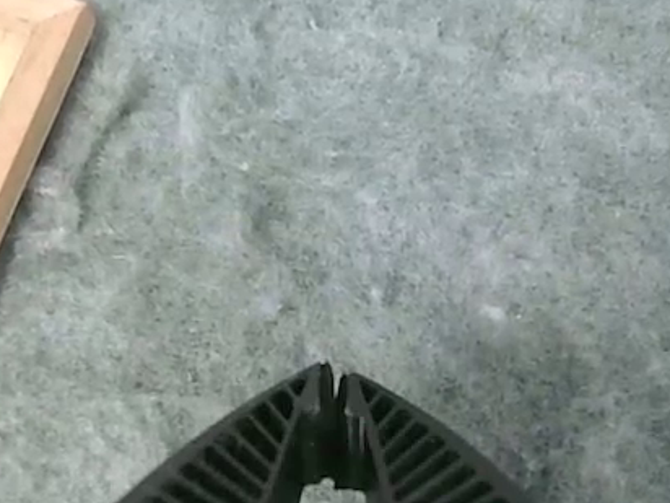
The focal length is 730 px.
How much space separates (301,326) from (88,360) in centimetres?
5.1

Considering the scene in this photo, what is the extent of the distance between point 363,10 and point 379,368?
9.9cm

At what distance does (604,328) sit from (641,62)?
7.6 centimetres

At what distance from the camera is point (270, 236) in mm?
187

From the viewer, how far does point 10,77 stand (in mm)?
199

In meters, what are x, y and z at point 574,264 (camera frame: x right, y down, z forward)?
(0.061, 0.003, 0.184)

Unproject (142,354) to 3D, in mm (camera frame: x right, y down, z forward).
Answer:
(-46, 25, 180)

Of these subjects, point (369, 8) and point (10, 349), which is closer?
point (10, 349)

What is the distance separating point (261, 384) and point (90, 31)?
0.10 metres

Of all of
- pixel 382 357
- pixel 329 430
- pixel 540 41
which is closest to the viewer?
pixel 329 430

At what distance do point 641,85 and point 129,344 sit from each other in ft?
0.49

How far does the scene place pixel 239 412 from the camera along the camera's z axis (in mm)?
118

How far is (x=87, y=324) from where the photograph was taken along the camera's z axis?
183 millimetres

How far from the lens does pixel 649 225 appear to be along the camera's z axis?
0.609 feet

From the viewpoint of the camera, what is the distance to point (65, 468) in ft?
0.57

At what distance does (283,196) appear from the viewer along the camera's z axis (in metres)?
0.19

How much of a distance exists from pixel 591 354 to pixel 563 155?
0.174 ft

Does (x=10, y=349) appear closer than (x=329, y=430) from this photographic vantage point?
No

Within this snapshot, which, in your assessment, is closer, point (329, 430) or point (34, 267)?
point (329, 430)

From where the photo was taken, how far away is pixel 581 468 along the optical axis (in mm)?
169

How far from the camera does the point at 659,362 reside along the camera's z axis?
0.576ft

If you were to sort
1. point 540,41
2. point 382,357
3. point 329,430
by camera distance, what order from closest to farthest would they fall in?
point 329,430 → point 382,357 → point 540,41

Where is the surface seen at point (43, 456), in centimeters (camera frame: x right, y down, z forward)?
(-6.7, 4.7, 17.4)
